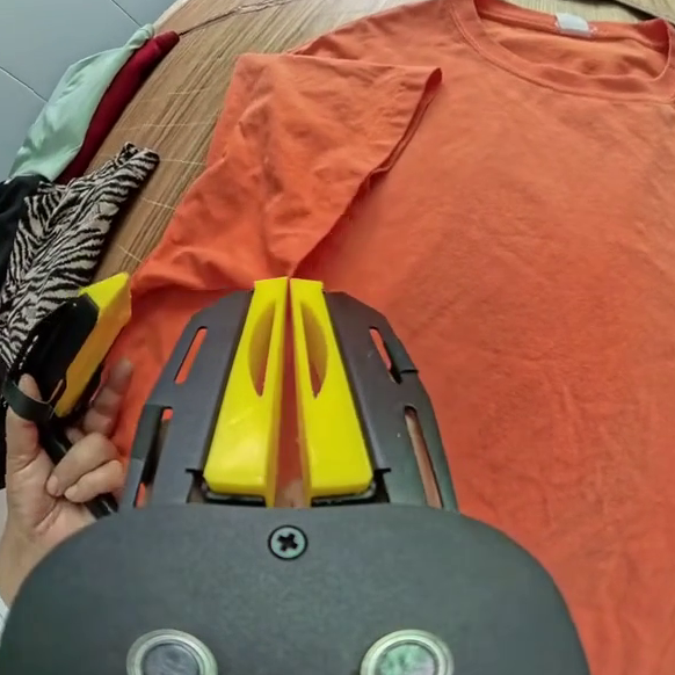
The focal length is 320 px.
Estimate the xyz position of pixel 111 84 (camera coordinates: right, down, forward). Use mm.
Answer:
(-388, -437, 361)

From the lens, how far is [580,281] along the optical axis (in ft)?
0.440

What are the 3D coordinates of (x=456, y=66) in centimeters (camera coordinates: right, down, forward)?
(9.6, -19.3, 17.8)

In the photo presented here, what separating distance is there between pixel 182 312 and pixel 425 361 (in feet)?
0.539

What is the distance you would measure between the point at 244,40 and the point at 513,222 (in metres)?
0.414

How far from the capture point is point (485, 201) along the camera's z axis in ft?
0.517

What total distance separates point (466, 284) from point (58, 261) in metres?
0.382

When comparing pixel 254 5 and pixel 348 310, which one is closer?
pixel 348 310

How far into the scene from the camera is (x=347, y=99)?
7.91 inches

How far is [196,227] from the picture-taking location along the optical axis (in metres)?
0.211

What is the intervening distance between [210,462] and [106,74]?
0.679 meters

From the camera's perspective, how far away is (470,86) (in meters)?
0.172

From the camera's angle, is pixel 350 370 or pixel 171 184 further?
pixel 171 184

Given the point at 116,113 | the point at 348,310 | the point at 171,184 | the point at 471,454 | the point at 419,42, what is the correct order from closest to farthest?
1. the point at 348,310
2. the point at 471,454
3. the point at 419,42
4. the point at 171,184
5. the point at 116,113

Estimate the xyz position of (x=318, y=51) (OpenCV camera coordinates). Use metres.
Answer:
(-0.010, -0.261, 0.224)

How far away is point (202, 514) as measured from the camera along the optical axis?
0.049 meters

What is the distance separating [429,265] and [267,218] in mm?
104

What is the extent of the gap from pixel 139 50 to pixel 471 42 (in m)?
0.585

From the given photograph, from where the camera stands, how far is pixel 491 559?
0.047 meters

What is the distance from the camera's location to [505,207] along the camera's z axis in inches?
6.03

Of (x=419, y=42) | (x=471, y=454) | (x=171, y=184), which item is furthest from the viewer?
(x=171, y=184)

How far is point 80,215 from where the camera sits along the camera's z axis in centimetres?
30.2
